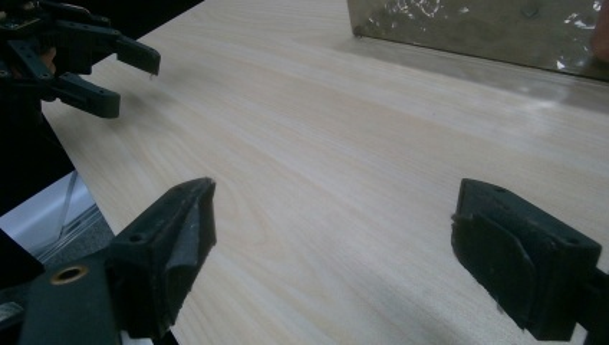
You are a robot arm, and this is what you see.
**Question:** is the bin wall @ column 489, row 29 closer than 0.3 metres to the camera
Yes or no?
**Answer:** yes

**Question:** is the surface at column 285, row 318 closer than 0.36 metres to the camera
Yes or no?
**Answer:** yes

**Question:** is the surface at column 362, row 40 closer than 0.1 metres to the camera
Yes or no?
**Answer:** no

**Question:** is the surface at column 331, row 39 closer than 0.5 metres to the camera
Yes or no?
**Answer:** yes

**Question:** is the surface at column 231, row 220 closer than 0.3 metres to the camera
Yes or no?
**Answer:** yes

**Question:** is the surface at column 293, row 63 closer than 0.2 metres to the camera
Yes or no?
**Answer:** no

**Question:** Could you tell me how far apart the surface at column 59, row 134 and the surface at column 285, row 318 really are? (Unit: meters) Number only.
**Answer:** 0.333

**Question:** From the camera, how far is the surface at column 575, row 72? (Unit: meters) Number only.
**Answer:** 0.191

